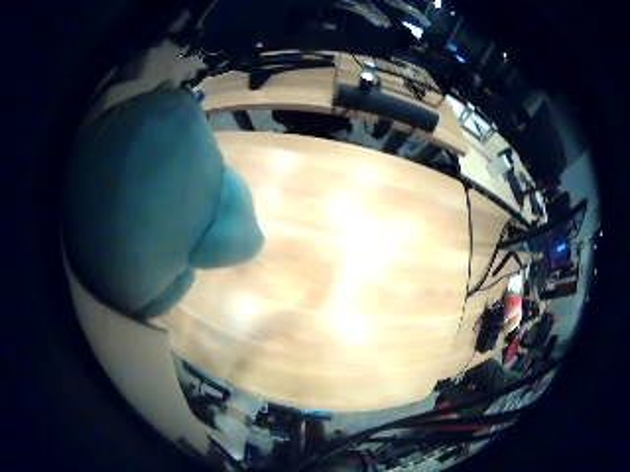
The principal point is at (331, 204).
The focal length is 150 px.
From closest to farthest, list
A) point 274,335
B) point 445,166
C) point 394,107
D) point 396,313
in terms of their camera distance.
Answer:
point 274,335 → point 396,313 → point 394,107 → point 445,166

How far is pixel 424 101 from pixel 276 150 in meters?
0.549

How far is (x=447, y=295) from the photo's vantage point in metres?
0.289

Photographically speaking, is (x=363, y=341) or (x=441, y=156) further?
(x=441, y=156)

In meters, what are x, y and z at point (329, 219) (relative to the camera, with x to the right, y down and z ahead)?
(0.002, 0.004, 0.326)

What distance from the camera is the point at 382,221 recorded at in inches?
13.05

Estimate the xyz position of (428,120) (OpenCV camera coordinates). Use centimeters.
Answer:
(27.4, -26.6, 30.7)

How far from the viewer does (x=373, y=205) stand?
13.39 inches

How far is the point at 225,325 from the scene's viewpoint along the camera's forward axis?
0.245 m

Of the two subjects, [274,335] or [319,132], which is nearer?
[274,335]

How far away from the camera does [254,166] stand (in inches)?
13.87

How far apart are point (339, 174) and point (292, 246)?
0.207 m

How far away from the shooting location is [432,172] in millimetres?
381

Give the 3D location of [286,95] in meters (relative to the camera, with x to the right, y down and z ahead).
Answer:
(-0.126, -0.365, 0.347)

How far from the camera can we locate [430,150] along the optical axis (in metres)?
0.790

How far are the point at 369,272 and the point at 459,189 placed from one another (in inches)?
16.09

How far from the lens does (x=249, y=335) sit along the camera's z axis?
246 mm

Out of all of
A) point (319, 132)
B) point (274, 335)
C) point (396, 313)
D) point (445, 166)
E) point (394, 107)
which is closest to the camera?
point (274, 335)

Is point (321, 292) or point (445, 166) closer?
point (321, 292)

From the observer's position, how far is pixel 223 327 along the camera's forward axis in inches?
9.57

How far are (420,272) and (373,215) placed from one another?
7.14 inches

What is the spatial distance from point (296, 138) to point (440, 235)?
18.75 inches

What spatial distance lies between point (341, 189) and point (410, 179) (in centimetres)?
20.0
